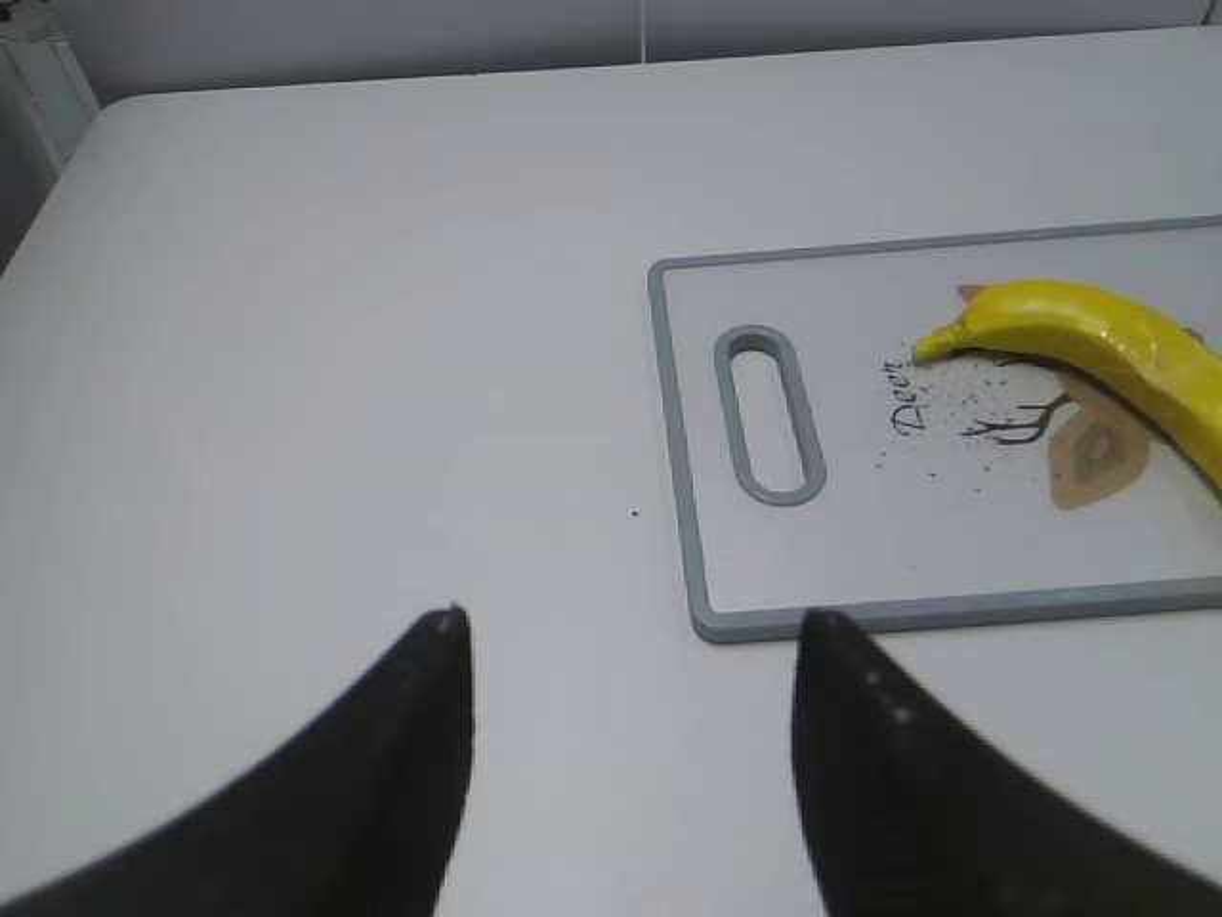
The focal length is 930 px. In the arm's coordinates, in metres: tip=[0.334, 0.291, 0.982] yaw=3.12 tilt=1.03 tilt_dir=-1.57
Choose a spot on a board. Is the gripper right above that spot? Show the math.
Board: at (688, 461)
Where the gripper would land: below the image
Error right in the image ~ 0.021 m
Error up in the image ~ 0.201 m
Image right, in the arm's axes = (cos(yaw), sin(yaw)) = (cos(3.12), sin(3.12)) = (-1.000, 0.022)
Image up, in the arm's axes = (-sin(yaw), cos(yaw)) = (-0.022, -1.000)
Move = error right * image right + error up * image up = 0.021 * (-1.000, 0.022) + 0.201 * (-0.022, -1.000) = (-0.025, -0.201) m
New position = tip + move = (0.334, 0.291) + (-0.025, -0.201) = (0.309, 0.090) m
Length of the move = sqrt((-0.025)**2 + (-0.201)**2) = 0.203 m
Lined up (within 0.02 m)? 0.203 >= 0.02, so no
